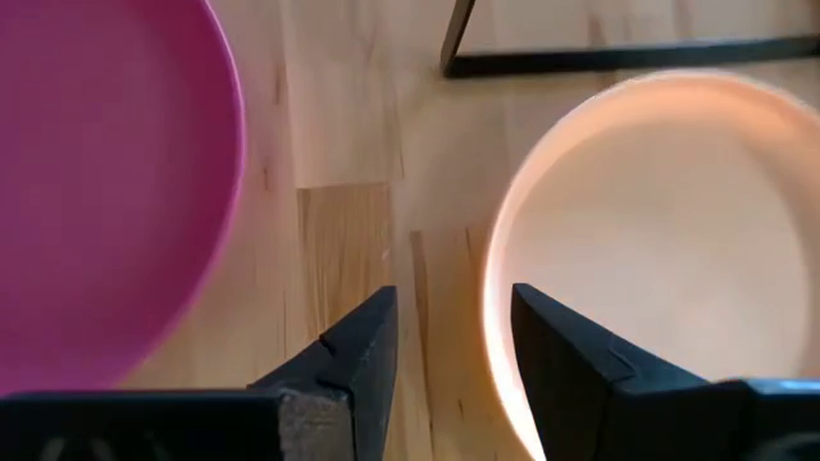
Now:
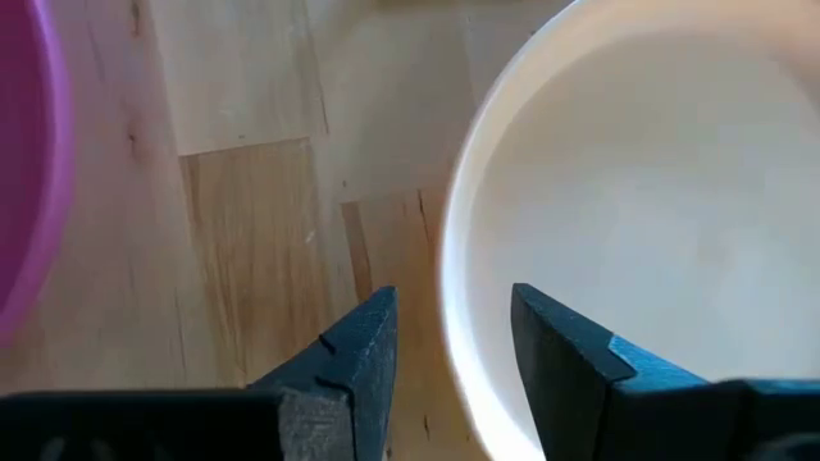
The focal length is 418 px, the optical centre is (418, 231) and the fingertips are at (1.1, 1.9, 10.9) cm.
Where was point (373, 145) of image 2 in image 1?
[435, 190]
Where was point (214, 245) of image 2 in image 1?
[315, 257]
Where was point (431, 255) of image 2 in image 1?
[475, 277]
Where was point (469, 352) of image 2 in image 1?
[501, 355]
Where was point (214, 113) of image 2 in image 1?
[324, 159]
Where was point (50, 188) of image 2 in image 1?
[231, 207]
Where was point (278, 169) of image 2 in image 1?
[366, 203]
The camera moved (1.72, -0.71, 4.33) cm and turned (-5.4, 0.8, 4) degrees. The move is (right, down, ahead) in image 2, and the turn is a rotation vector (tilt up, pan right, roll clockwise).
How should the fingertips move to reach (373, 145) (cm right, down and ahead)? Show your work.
In image 1: (435, 190)
Lens distortion: small
Corrected for the turn = (435, 190) rotated by (5.4, -0.8, -4) degrees = (425, 149)
Parallax in x = 425 - 373 = 52 px
Pixels from centre = 425 - 418 = 7 px
Depth = (focal length * move right - pixels from centre * move ahead) / parallax = (418 * 1.72 - 7 * 4.33) / 52 = (718.96 - 30.31) / 52 = 688.65 / 52 = 13.2 cm
Right of the camera = (x - centre x) * depth / focal length = (373 - 418) * 13.2 / 418 = -1.4 cm
Down from the camera = (y - centre y) * depth / focal length = (145 - 231) * 13.2 / 418 = -2.7 cm
Offset = (right, down, depth) - fingertips = (-1.4, -2.7, 13.2) - (1.1, 1.9, 10.9) = (-2.5, -4.6, 2.3) cm
Between the fingers? no
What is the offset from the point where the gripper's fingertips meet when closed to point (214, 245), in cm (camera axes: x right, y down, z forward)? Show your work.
In image 1: (315, 257)
Lens distortion: small
Corrected for the turn = (315, 257) rotated by (5.4, -0.8, -4) degrees = (310, 225)
Parallax in x = 310 - 214 = 96 px
Pixels from centre = 310 - 418 = -108 px
Depth = (focal length * move right - pixels from centre * move ahead) / parallax = (418 * 1.72 - (-108) * 4.33) / 96 = (718.96 - (-467.64)) / 96 = 1186.6 / 96 = 12.4 cm
Right of the camera = (x - centre x) * depth / focal length = (214 - 418) * 12.4 / 418 = -6.1 cm
Down from the camera = (y - centre y) * depth / focal length = (245 - 231) * 12.4 / 418 = 0.4 cm
Offset = (right, down, depth) - fingertips = (-6.1, 0.4, 12.4) - (1.1, 1.9, 10.9) = (-7.2, -1.5, 1.5) cm
Between the fingers? no
